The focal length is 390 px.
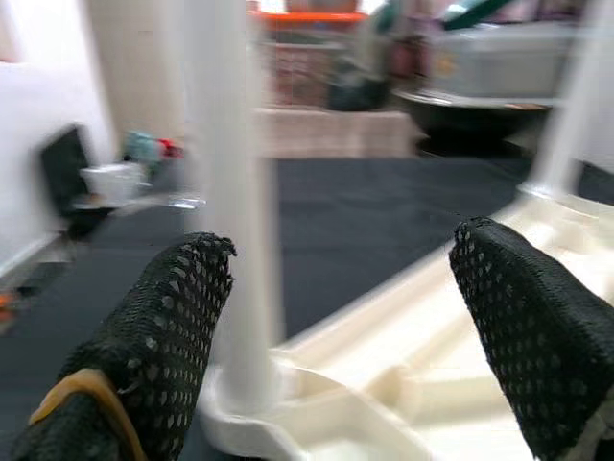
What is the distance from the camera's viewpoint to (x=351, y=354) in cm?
26.0

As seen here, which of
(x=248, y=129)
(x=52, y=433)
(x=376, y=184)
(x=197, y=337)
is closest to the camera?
(x=52, y=433)

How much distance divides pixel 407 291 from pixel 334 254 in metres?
0.11

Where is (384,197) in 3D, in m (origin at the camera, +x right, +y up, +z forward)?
(0.106, 0.041, 0.544)

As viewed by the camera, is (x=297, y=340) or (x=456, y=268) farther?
(x=297, y=340)

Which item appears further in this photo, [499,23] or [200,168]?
[499,23]

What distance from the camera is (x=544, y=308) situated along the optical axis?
65 mm

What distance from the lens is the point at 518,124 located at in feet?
2.74

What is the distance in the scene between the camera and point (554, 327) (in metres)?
0.06

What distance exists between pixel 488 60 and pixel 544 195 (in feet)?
1.38

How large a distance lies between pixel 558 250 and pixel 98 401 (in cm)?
43.6

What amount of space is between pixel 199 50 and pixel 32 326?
0.939ft

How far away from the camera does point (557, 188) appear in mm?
498

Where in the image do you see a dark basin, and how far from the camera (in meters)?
(469, 108), 0.823 meters

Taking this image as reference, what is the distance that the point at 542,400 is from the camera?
0.07 meters

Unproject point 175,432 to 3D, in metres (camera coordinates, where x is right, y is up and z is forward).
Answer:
(-0.023, -0.036, 0.067)

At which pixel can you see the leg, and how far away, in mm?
(224, 191), 163 mm

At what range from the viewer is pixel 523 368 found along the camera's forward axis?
0.07 metres

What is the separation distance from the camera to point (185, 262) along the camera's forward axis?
0.08 m
